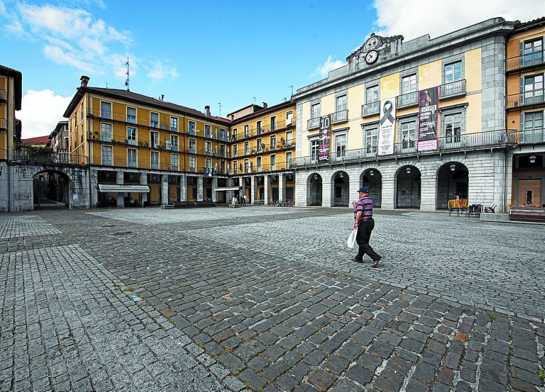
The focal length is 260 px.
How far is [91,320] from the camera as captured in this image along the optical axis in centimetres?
300

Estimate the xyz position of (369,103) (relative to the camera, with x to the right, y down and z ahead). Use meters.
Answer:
(9.94, -9.57, 26.48)

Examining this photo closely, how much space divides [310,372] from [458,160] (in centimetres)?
2424

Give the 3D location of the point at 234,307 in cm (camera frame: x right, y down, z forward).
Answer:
(-49, 145, 335)

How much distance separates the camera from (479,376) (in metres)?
2.10

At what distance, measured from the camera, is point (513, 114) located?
19.9 m

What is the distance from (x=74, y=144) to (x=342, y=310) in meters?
43.4

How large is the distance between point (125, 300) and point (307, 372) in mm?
2724

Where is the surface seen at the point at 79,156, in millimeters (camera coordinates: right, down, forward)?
(-22556, -4639, 30094)

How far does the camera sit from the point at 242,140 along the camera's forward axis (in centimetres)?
4369

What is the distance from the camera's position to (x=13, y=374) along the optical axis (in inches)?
83.3

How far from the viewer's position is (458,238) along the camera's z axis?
329 inches

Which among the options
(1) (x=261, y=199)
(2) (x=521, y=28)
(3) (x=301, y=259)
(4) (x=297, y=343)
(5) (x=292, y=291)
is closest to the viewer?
(4) (x=297, y=343)

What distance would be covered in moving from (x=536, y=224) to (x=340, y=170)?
17.5 meters

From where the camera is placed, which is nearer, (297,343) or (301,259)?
(297,343)

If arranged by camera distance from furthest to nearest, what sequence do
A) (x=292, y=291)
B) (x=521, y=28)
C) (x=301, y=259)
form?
(x=521, y=28) > (x=301, y=259) > (x=292, y=291)

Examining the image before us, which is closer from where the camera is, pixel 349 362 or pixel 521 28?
pixel 349 362

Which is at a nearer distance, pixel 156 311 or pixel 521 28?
pixel 156 311

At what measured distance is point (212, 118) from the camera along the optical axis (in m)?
43.0

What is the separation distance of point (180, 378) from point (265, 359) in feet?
2.38

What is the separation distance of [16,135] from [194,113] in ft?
75.5

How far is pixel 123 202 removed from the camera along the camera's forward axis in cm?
3256

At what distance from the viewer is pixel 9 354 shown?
2.37m
